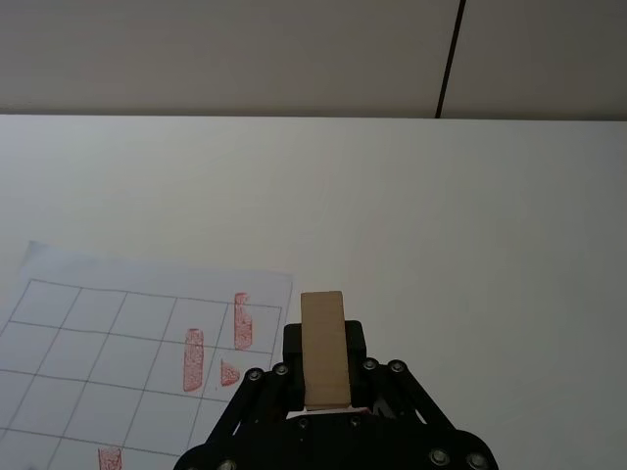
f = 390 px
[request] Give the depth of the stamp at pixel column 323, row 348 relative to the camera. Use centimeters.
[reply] 16.1 cm
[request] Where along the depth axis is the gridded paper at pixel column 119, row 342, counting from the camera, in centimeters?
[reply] 26.6 cm
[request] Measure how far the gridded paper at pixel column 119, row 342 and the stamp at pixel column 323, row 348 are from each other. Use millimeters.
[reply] 176 mm
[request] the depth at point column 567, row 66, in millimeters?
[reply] 315 mm
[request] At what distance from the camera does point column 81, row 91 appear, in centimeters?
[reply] 39.3 cm
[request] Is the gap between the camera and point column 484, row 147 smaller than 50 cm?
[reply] yes
